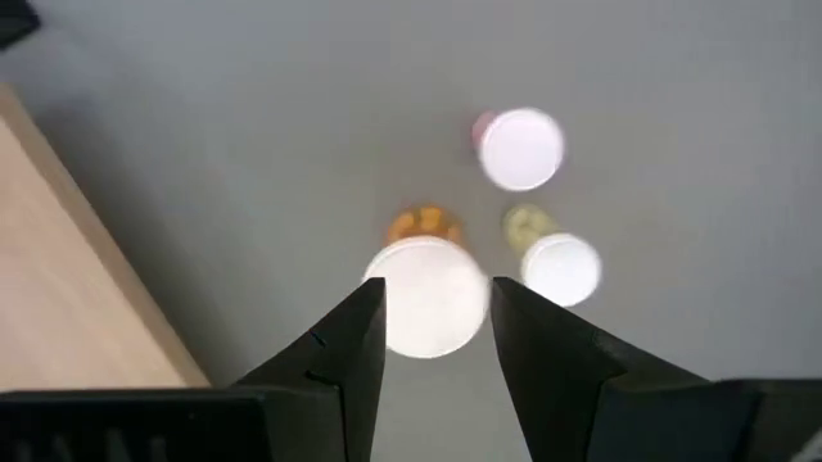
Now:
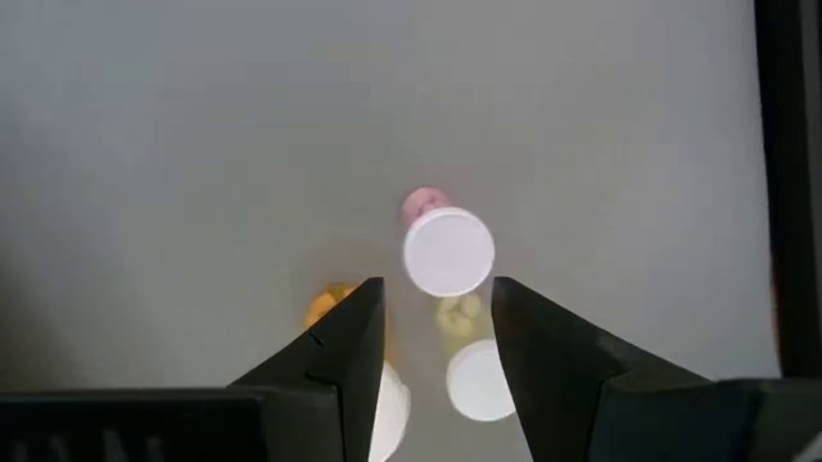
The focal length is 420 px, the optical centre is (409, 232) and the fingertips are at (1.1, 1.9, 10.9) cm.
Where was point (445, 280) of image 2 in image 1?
[519, 174]
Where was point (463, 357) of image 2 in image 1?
[537, 247]
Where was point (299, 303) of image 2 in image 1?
[383, 221]
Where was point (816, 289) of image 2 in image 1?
out of view
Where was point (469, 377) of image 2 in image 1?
[544, 264]
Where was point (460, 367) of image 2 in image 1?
[535, 256]
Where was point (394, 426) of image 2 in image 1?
[476, 307]
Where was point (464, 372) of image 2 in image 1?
[539, 260]
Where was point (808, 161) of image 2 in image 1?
out of view
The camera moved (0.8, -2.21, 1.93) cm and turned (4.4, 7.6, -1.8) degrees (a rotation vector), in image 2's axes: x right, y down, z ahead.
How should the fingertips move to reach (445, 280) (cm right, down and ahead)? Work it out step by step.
In image 1: (519, 174)
Lens distortion: small
Corrected for the turn = (519, 174) rotated by (-4.4, -7.6, 1.8) degrees = (462, 210)
Shift in y = 210 − 280 = -70 px
Pixels from centre = 210 − 232 = -22 px
Depth = (focal length × move down − pixels from centre × move ahead) / shift = (420 × (-2.21) − (-22) × 1.93) / (-70) = (-928.2 − (-42.46)) / (-70) = -885.74 / (-70) = 12.7 cm
Right of the camera = (x − centre x) × depth / focal length = (445 − 409) × 12.7 / 420 = 1.1 cm
Down from the camera = (y − centre y) × depth / focal length = (280 − 232) × 12.7 / 420 = 1.5 cm
From the fingertips = (right, down, depth) − fingertips = (1.1, 1.5, 12.7) − (1.1, 1.9, 10.9) = (0.0, -0.4, 1.8) cm
If I closed now, would that point be between the fingertips? no
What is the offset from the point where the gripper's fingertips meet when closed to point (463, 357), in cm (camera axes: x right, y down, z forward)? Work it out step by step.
In image 1: (537, 247)
Lens distortion: small
Corrected for the turn = (537, 247) rotated by (-4.4, -7.6, 1.8) degrees = (478, 282)
Shift in y = 282 − 357 = -75 px
Pixels from centre = 282 − 232 = 50 px
Depth = (focal length × move down − pixels from centre × move ahead) / shift = (420 × (-2.21) − 50 × 1.93) / (-75) = (-928.2 − 96.5) / (-75) = -1024.7 / (-75) = 13.7 cm
Right of the camera = (x − centre x) × depth / focal length = (463 − 409) × 13.7 / 420 = 1.8 cm
Down from the camera = (y − centre y) × depth / focal length = (357 − 232) × 13.7 / 420 = 4.1 cm
From the fingertips = (right, down, depth) − fingertips = (1.8, 4.1, 13.7) − (1.1, 1.9, 10.9) = (0.7, 2.2, 2.8) cm
If I closed now, would that point be between the fingertips? no
